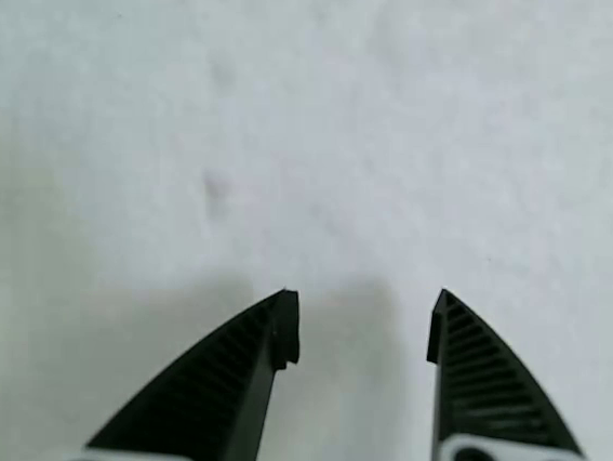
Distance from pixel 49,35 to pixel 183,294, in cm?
9.7 cm
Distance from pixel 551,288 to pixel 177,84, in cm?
12.7 cm
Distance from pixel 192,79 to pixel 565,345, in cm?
13.4 cm
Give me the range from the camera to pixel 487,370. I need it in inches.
3.8 in
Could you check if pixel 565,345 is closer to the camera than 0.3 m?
Yes
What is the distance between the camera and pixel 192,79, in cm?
15.5 cm
